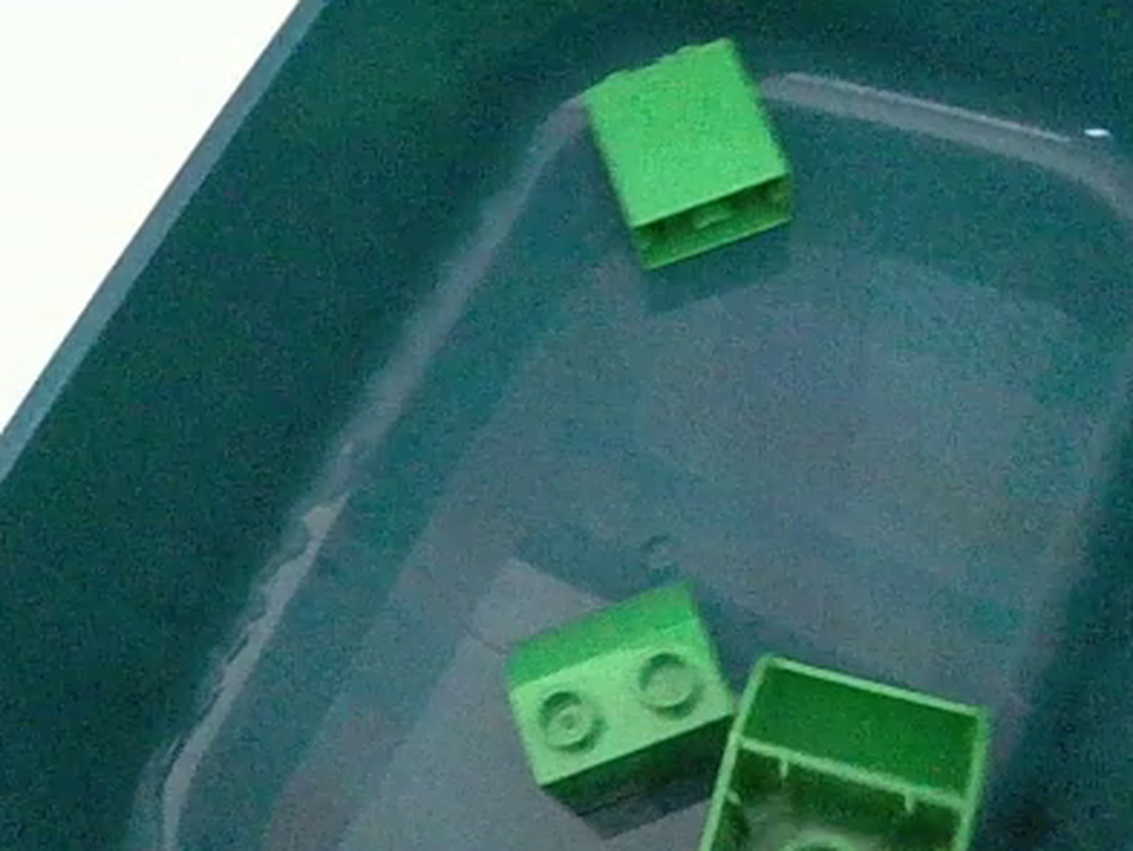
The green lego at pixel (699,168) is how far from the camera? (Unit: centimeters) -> Around 22.1 cm.
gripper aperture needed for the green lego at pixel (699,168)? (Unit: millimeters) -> 32 mm
